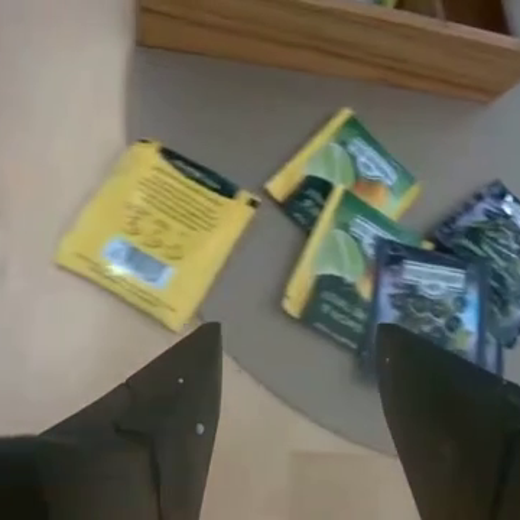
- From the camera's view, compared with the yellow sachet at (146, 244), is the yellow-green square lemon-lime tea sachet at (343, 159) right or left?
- right
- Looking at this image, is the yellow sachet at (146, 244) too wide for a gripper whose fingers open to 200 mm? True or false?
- false
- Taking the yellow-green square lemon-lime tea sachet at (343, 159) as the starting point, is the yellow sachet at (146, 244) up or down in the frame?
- down
